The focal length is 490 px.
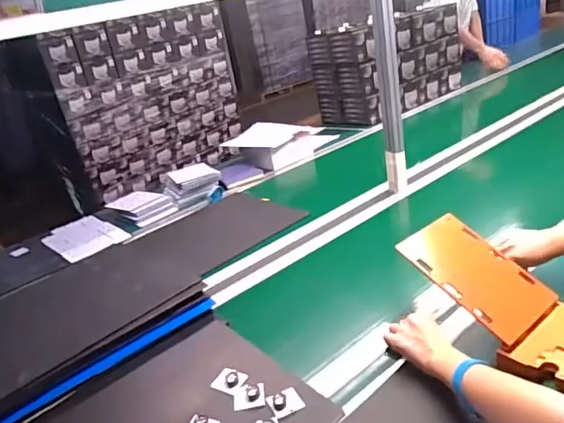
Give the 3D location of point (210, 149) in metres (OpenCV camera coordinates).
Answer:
(-0.386, -0.335, 2.669)

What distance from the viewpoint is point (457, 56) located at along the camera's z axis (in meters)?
2.208

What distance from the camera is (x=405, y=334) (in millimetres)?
758

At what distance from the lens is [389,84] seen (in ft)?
4.195

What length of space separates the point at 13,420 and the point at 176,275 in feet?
1.689

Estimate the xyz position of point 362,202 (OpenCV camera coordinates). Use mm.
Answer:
(232, -27, 1426)

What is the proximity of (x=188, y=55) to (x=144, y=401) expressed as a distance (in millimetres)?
1975

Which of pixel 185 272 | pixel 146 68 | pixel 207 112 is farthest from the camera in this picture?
pixel 207 112

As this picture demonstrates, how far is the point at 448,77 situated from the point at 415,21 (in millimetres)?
350

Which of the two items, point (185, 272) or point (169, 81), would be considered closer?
point (185, 272)

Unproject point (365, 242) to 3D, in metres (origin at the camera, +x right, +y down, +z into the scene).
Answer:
(0.225, 0.083, 1.333)

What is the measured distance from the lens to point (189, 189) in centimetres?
158.3

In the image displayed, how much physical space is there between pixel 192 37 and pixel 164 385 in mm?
1994

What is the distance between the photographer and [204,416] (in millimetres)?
746

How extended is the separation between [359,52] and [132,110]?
1.135 metres

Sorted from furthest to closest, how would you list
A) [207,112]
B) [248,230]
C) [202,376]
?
[207,112] → [248,230] → [202,376]

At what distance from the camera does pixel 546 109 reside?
5.264ft

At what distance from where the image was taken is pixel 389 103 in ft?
4.239

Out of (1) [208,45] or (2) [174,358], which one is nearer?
(2) [174,358]

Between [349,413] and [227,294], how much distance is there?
383 millimetres

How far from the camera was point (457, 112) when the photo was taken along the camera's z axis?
91.69 inches

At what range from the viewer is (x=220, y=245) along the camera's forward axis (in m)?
1.343

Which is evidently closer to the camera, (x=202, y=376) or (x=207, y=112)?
(x=202, y=376)
